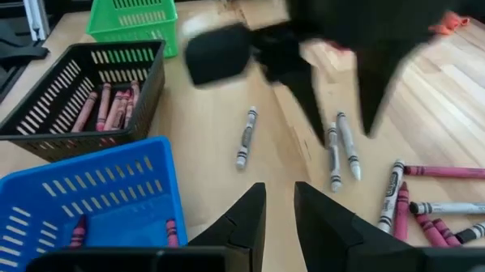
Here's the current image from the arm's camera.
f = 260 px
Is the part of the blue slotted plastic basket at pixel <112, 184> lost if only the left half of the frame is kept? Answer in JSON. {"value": "no"}
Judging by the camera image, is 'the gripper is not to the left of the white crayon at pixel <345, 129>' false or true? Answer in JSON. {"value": "false"}
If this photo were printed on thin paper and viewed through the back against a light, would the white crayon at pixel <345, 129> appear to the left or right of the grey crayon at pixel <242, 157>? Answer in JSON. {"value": "left"}
